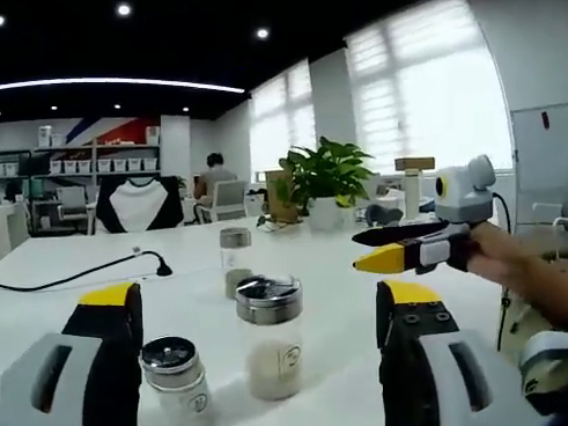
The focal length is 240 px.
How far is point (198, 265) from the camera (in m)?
0.58
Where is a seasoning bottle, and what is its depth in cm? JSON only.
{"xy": [267, 302], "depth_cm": 16.1}
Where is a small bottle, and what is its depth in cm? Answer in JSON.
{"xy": [236, 249], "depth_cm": 39.0}
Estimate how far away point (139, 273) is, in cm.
49.0
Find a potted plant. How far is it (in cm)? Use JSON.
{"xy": [329, 174], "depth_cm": 87.4}
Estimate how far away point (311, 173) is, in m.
0.91
